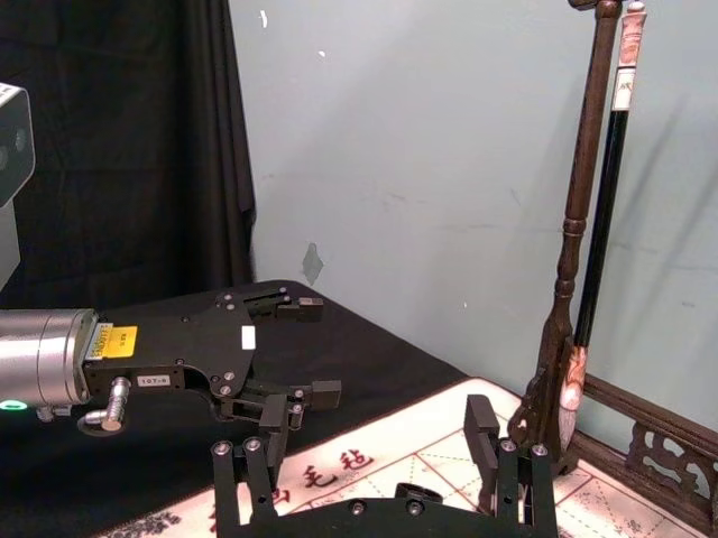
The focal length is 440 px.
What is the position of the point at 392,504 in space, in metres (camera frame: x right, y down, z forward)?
(0.008, 0.056, 0.103)

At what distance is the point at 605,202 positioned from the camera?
24.2cm

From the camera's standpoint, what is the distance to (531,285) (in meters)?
0.432

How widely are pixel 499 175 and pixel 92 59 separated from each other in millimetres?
708

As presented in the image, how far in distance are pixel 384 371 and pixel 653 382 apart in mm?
263

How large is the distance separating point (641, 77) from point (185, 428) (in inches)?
18.71

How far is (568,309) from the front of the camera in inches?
11.43

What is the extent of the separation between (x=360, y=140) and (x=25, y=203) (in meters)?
0.566

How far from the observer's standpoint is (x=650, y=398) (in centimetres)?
35.4

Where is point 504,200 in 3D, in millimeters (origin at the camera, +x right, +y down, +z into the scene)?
(149, -70, 443)

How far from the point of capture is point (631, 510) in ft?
1.038

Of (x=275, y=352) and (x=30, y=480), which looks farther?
(x=275, y=352)

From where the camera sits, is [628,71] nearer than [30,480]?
Yes

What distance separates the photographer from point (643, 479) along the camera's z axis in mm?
267

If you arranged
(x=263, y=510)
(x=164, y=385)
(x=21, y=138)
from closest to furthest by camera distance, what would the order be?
(x=263, y=510) < (x=21, y=138) < (x=164, y=385)

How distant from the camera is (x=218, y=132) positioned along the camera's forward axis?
85.0cm

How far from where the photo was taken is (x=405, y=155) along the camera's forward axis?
545mm

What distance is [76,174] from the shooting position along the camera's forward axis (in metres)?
0.759

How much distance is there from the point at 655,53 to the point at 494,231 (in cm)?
19.8

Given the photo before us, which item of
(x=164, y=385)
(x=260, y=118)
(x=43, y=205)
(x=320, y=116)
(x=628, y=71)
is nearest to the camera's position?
(x=628, y=71)

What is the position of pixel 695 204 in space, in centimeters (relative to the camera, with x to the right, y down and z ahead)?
(24.0, -4.6, 31.0)

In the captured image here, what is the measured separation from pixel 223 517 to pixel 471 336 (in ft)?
1.380

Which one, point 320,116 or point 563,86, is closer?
point 563,86
